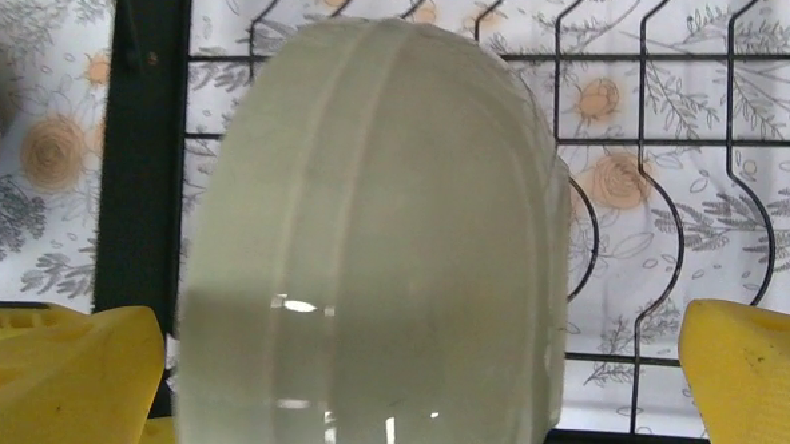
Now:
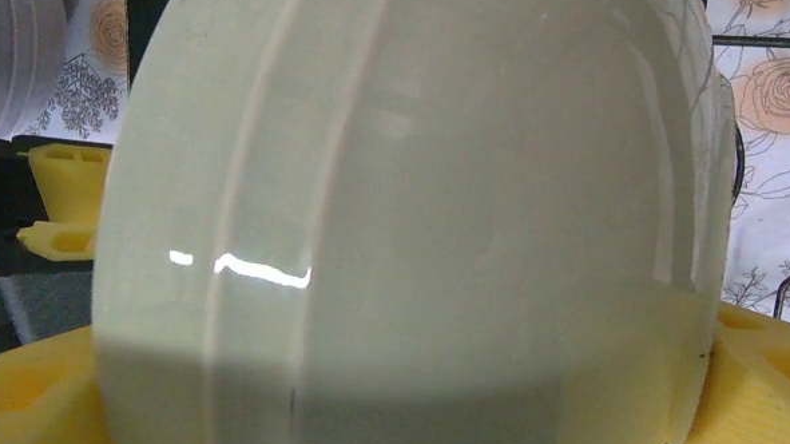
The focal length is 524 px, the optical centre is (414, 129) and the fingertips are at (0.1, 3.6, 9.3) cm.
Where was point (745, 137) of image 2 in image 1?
[597, 212]
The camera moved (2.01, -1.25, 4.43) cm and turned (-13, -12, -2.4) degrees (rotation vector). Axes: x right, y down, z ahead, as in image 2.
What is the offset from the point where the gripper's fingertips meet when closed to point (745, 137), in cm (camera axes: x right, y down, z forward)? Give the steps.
Same point in image 1: (597, 212)
Lens distortion: small
Corrected for the turn = (597, 212) rotated by (13, 12, 2.4) degrees = (727, 105)
Disparity in y = 105 - 137 = -32 px
Pixels from centre = 105 - 129 = -24 px
Depth = (focal length · move down - pixels from centre · move ahead) / disparity = (524 · (-1.25) - (-24) · 4.43) / (-32) = (-655 - (-106.32)) / (-32) = -548.68 / (-32) = 17.1 cm
Right of the camera = (x - centre x) · depth / focal length = (745 - 414) · 17.1 / 524 = 10.8 cm
Down from the camera = (y - centre y) · depth / focal length = (137 - 129) · 17.1 / 524 = 0.3 cm
From the fingertips = (right, down, depth) - fingertips = (10.8, 0.3, 17.1) - (0.1, 3.6, 9.3) = (10.7, -3.3, 7.8) cm
If I closed now, would that point be between the fingertips? no
